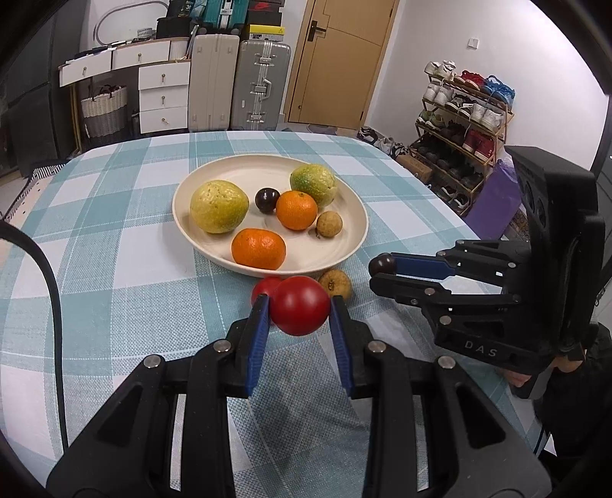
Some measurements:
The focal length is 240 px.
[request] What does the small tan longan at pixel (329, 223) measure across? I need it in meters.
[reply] 0.031 meters
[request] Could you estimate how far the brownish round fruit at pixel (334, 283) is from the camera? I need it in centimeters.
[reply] 19.4 centimeters
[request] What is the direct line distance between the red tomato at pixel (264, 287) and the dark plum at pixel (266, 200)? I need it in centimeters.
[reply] 12.3 centimeters
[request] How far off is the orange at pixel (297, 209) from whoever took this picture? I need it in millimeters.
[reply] 246 millimeters
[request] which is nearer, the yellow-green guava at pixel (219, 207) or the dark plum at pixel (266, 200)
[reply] the yellow-green guava
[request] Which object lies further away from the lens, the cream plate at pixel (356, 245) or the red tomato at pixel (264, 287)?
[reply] the cream plate
